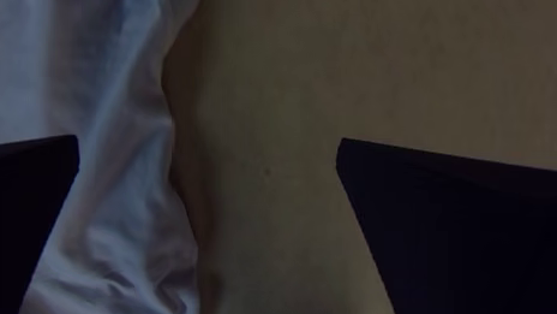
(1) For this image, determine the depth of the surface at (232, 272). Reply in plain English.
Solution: 10.3 inches.
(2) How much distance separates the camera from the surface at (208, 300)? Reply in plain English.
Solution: I'd estimate 10.4 inches.
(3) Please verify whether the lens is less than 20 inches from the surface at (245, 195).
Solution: Yep.
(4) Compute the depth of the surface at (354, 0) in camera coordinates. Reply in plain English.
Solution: Around 9.4 inches.
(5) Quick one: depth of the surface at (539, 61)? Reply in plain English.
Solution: Estimated at 9.7 inches.
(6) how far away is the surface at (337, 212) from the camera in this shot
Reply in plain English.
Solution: Around 10.1 inches.
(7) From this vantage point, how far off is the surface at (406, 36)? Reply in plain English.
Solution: The camera is 9.6 inches from the surface at (406, 36).
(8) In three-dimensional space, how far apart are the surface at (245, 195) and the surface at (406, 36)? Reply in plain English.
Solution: It comes to 5.5 inches.
